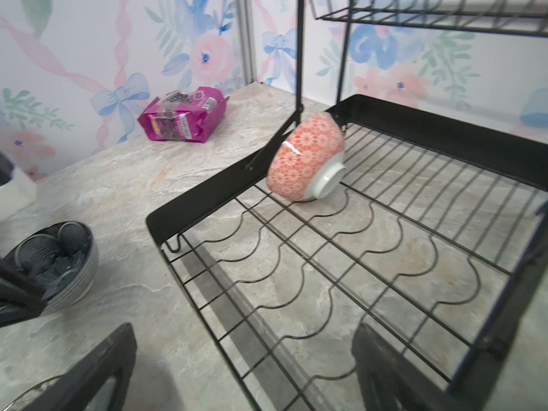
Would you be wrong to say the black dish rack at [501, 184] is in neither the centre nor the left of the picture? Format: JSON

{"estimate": "no"}

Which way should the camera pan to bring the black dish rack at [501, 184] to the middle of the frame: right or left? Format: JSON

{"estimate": "right"}

